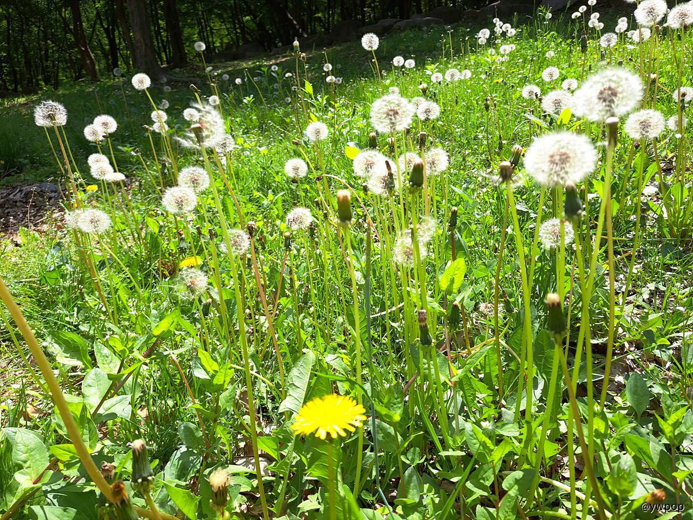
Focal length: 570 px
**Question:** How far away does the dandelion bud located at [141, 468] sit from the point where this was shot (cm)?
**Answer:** 29cm, roughly.

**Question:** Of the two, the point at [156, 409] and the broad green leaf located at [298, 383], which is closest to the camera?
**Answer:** The broad green leaf located at [298, 383], it seems.

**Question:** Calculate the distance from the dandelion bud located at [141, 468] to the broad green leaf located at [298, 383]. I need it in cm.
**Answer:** roughly 15cm

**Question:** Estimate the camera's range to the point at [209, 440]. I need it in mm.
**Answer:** The depth is 445mm.

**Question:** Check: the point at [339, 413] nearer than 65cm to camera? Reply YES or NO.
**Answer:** YES

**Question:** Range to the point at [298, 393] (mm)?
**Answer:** I'd estimate 426mm.

